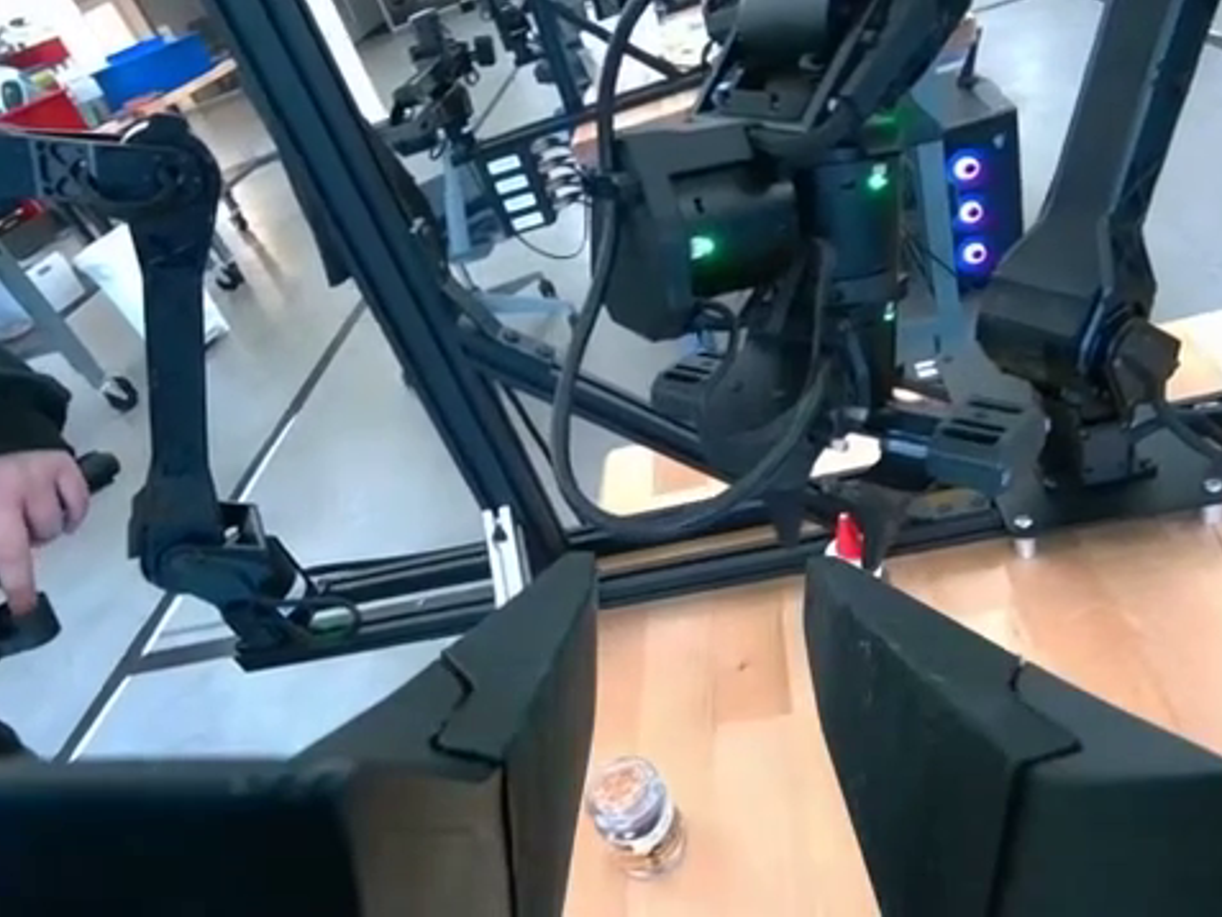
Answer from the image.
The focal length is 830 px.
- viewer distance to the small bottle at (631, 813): 1.3 ft
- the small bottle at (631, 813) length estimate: 0.2 ft
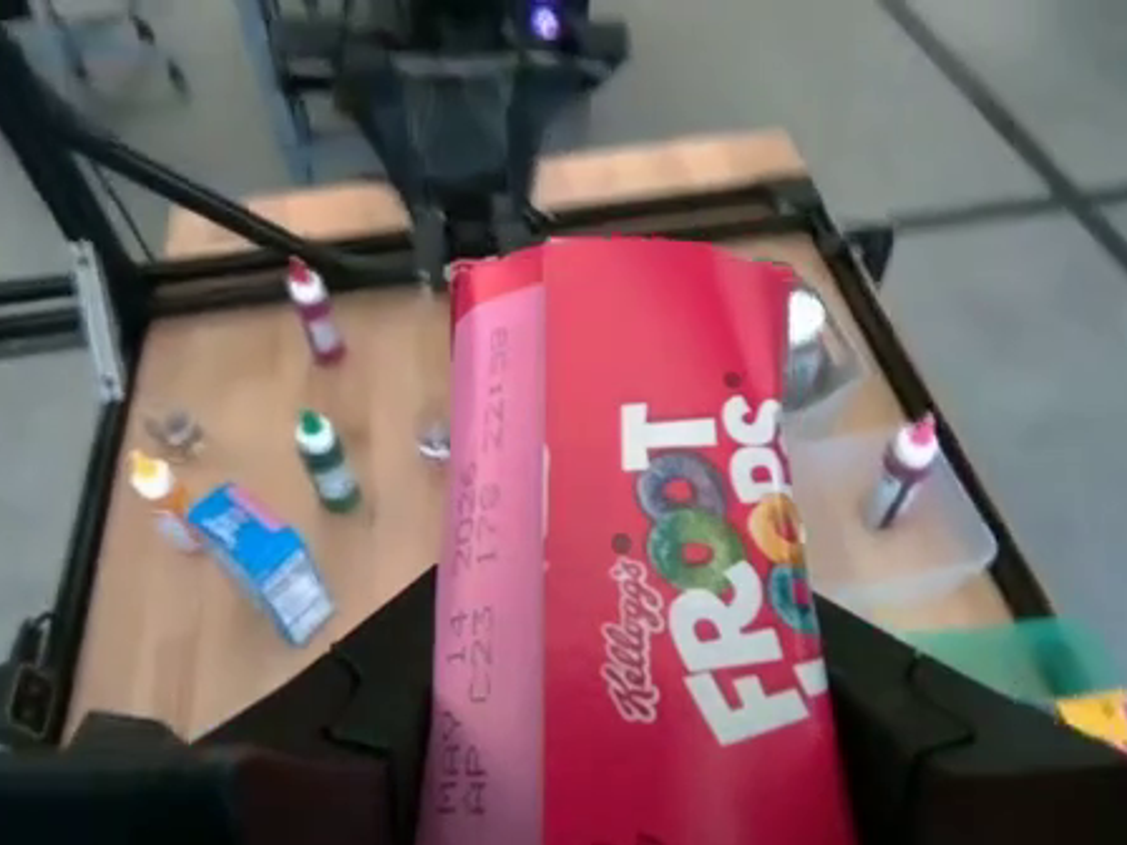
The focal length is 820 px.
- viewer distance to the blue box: 1.8 ft
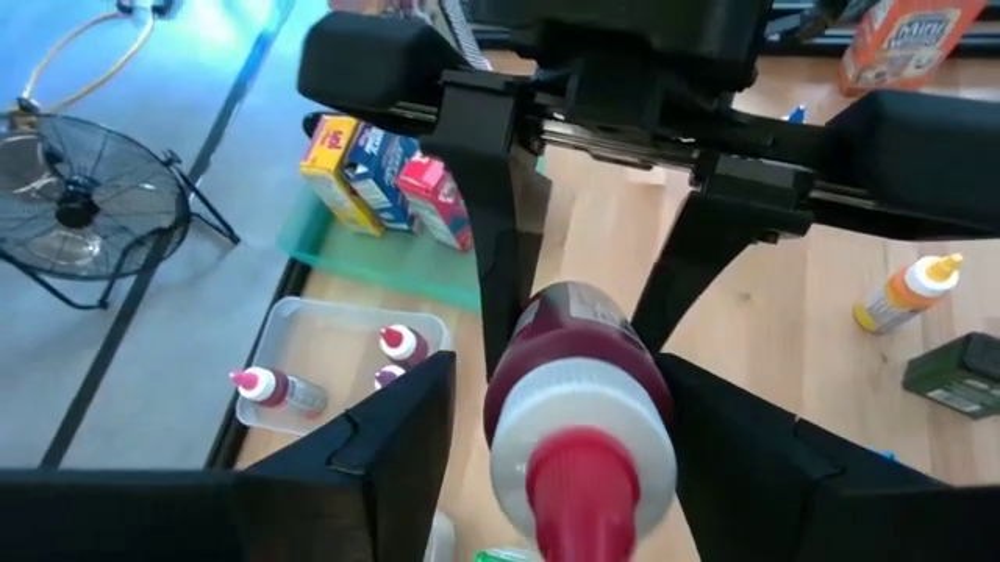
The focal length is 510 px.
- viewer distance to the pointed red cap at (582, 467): 0.2 ft
